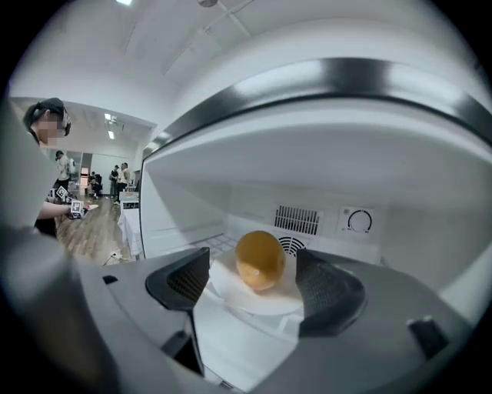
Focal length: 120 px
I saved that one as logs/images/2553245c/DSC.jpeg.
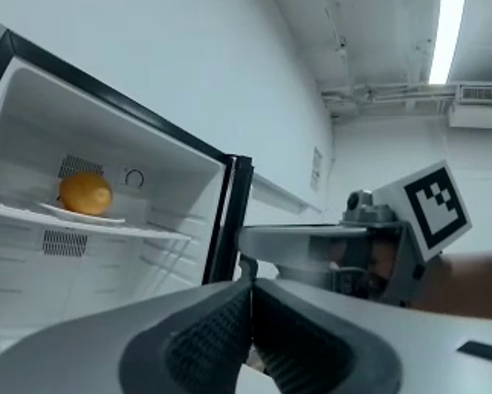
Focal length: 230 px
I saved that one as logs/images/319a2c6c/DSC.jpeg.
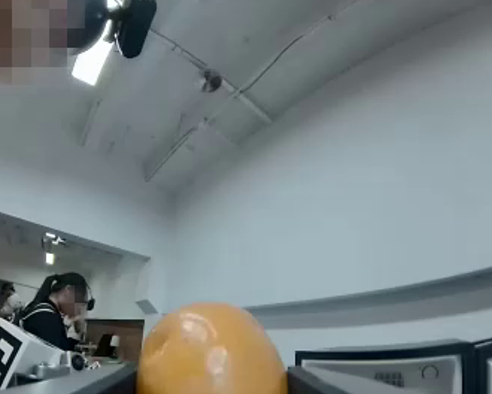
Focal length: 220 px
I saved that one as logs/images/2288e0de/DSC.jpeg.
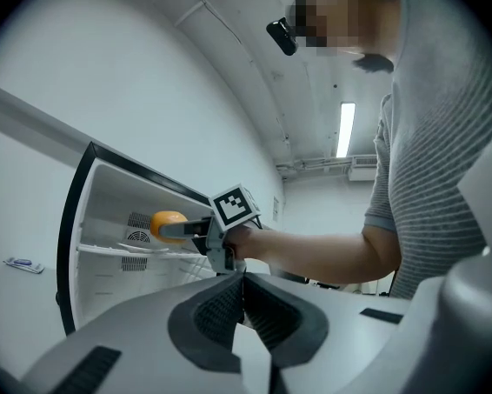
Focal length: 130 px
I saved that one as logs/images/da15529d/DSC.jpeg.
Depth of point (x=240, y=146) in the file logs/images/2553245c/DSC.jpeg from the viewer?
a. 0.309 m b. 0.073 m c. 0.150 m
b
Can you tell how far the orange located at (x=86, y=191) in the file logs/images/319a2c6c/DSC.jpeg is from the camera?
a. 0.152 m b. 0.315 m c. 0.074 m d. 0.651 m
b
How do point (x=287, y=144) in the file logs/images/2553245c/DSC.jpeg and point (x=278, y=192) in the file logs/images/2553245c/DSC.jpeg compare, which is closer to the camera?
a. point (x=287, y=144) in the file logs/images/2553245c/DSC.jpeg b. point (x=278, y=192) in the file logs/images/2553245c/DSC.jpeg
a
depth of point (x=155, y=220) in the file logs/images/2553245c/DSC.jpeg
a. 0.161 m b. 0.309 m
a
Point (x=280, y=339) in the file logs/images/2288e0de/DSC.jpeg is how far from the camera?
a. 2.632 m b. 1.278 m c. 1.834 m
b
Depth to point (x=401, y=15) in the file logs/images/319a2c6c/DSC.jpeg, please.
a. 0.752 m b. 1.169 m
b
